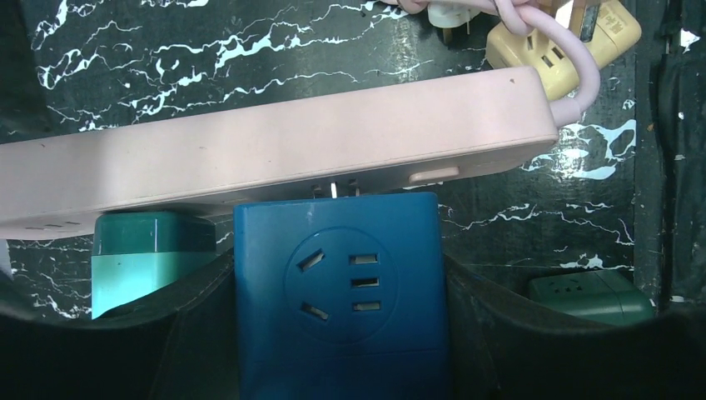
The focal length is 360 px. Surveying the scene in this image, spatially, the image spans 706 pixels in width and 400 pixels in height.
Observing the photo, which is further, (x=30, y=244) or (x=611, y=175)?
(x=30, y=244)

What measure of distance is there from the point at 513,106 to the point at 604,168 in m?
0.190

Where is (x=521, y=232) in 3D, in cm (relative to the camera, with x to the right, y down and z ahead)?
(13.1, 2.1, 26.8)

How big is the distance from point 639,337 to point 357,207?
6.8 centimetres

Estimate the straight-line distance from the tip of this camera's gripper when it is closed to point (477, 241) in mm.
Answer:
167

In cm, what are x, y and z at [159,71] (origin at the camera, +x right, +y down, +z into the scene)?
(-18.9, -13.4, 36.1)

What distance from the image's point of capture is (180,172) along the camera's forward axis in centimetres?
10.5

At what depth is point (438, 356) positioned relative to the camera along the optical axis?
0.313 ft

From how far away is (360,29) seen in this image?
28.8cm

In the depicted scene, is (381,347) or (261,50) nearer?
(381,347)

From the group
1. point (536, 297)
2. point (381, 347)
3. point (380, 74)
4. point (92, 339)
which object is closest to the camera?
point (92, 339)

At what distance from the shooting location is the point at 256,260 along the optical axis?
97 mm

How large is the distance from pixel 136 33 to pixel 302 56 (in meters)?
0.193

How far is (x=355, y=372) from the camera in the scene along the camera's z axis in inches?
3.72

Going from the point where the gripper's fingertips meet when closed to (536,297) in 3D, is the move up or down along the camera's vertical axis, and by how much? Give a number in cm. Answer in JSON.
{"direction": "down", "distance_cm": 4.5}

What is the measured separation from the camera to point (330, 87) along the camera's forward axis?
0.302 m

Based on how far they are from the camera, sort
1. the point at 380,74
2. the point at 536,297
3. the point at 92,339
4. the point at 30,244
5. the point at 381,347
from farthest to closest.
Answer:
the point at 30,244 > the point at 380,74 > the point at 536,297 > the point at 381,347 > the point at 92,339

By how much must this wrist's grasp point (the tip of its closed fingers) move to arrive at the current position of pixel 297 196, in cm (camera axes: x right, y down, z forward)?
(-1.4, -2.0, -3.0)

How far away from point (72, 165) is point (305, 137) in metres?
0.070

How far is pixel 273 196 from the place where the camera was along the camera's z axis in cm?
11.5

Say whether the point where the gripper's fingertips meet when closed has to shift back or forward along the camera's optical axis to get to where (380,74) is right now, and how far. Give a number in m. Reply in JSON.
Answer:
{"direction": "forward", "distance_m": 0.139}

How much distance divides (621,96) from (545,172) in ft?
0.219

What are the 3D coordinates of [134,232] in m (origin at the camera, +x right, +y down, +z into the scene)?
(-0.062, 0.008, 0.105)

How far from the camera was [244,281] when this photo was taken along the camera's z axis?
0.318ft

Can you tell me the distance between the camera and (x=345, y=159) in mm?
105

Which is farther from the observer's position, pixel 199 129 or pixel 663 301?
pixel 663 301

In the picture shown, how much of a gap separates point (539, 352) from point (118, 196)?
11.0cm
